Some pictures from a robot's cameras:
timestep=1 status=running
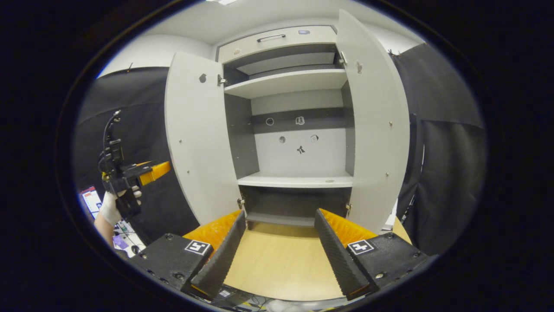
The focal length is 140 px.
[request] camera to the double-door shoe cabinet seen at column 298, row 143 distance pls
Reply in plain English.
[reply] Looks like 73.6 cm.
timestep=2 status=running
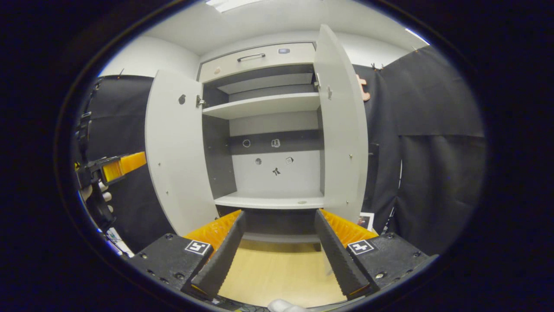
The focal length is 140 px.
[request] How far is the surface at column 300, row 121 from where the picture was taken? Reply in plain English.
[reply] It's about 69.6 cm away.
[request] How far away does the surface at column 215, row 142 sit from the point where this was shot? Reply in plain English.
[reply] 62.6 cm from the camera.
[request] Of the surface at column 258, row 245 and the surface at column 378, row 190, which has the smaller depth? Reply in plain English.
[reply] The surface at column 258, row 245, by the look of it.
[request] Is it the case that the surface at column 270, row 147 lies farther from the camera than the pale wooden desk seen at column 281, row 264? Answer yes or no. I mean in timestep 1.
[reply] yes
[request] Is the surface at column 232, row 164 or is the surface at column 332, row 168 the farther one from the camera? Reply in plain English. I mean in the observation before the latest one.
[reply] The surface at column 332, row 168 is more distant.
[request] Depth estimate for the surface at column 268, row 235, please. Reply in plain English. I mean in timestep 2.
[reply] About 68.0 cm.
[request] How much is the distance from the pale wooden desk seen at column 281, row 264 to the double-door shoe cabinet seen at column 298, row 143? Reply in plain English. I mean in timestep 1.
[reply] Roughly 72.9 cm.
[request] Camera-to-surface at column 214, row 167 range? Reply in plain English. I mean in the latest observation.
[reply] About 61.8 cm.
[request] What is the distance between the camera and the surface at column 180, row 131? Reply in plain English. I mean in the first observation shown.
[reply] Close to 32.1 cm.
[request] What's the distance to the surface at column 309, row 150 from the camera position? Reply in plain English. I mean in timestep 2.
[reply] I'd estimate 72.1 cm.
